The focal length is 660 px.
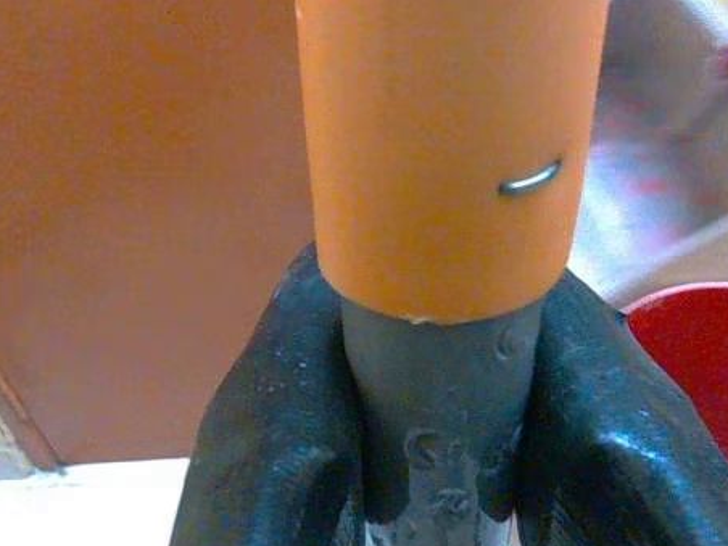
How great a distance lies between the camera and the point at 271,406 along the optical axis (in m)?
0.061

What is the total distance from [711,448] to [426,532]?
32 millimetres

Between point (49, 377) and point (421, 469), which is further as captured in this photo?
point (49, 377)

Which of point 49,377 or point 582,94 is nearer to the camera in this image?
point 582,94

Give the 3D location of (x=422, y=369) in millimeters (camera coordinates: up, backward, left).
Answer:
(-9, -61, -5)

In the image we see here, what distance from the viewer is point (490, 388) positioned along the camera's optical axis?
63mm

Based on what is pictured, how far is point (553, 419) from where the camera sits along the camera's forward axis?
0.064 m

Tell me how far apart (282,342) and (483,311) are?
0.022 metres

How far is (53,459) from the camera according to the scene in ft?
3.339

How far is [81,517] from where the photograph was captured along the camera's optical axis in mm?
972

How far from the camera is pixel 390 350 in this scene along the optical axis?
6.1 centimetres

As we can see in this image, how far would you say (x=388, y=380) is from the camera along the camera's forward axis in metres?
0.064

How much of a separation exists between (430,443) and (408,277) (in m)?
0.020

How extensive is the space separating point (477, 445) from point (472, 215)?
0.026 meters

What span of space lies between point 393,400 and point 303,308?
0.046 feet

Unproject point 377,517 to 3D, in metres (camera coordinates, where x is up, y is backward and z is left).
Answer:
(-0.029, -0.078, -0.002)

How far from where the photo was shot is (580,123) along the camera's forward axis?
0.055 m

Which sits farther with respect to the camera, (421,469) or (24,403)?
(24,403)

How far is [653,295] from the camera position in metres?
0.750

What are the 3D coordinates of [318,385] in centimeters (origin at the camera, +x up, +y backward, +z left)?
(-1.1, -6.4, 0.4)
